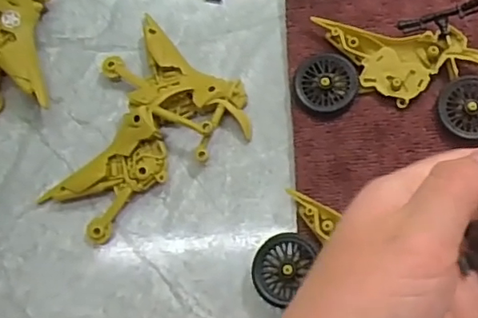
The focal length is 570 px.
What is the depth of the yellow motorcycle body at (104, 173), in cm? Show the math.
Opposite edges: (41, 203), (139, 106)
Actual size ≈ 7.9 cm
Apparent size = √((139 − 41)² + (203 − 106)²) = 138 px
Distance = focal length × actual size ÷ apparent size = 570 × 7.9 ÷ 138 = 32.6 cm
